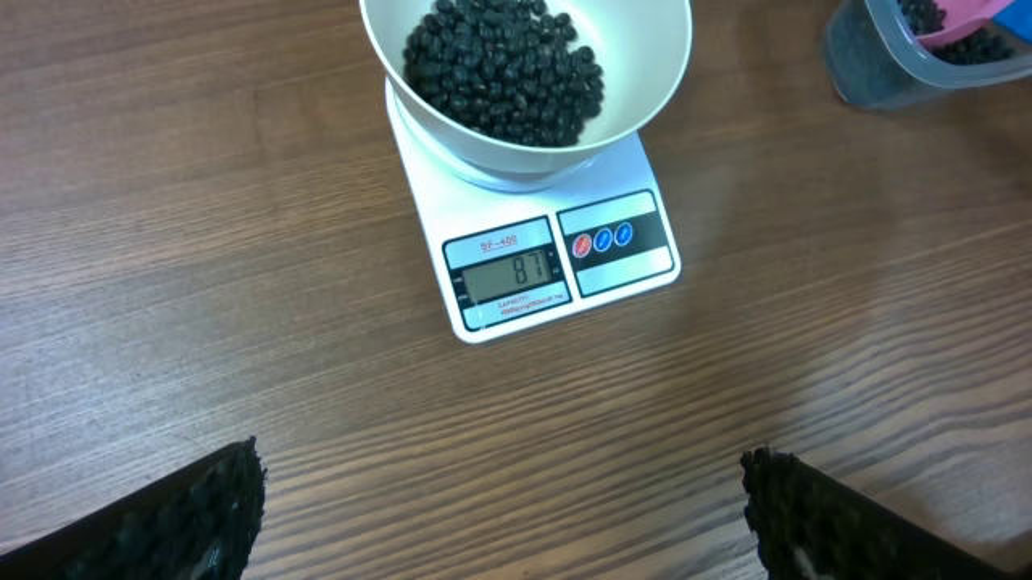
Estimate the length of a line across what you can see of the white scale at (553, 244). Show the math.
Real size ≈ 15.0 cm
Edges: (420, 217), (642, 149)
Size in the image = √((642 − 420)² + (217 − 149)²) = 232 px
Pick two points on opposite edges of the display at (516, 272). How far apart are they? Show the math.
Real size ≈ 5.1 cm
Edges: (466, 286), (546, 264)
Size in the image = √((546 − 466)² + (286 − 264)²) = 83 px
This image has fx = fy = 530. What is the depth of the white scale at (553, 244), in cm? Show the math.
Depth = focal length × real size ÷ size in the image = 530 × 15.0 ÷ 232 = 34.3 cm
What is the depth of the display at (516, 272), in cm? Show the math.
Depth = focal length × real size ÷ size in the image = 530 × 5.1 ÷ 83 = 32.6 cm
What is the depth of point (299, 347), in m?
0.301
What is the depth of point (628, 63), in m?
0.310
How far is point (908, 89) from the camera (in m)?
0.368
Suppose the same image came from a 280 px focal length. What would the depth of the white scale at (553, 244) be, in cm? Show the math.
Depth = focal length × real size ÷ size in the image = 280 × 15.0 ÷ 232 = 18.1 cm
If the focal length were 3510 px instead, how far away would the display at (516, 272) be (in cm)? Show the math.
Depth = focal length × real size ÷ size in the image = 3510 × 5.1 ÷ 83 = 215.7 cm
